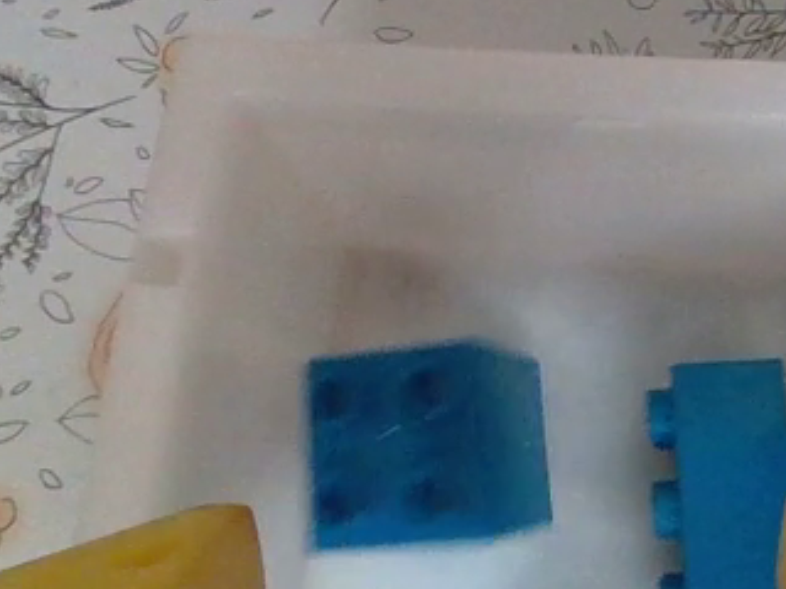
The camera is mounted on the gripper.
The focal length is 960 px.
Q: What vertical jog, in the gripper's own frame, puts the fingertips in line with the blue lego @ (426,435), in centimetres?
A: 3.0 centimetres down
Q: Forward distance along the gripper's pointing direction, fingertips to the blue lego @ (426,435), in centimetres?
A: 5.3 centimetres
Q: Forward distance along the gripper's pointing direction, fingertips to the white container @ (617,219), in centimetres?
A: 7.7 centimetres
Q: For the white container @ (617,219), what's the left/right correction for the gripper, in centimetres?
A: 1.8 centimetres to the right
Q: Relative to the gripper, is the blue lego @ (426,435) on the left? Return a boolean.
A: true
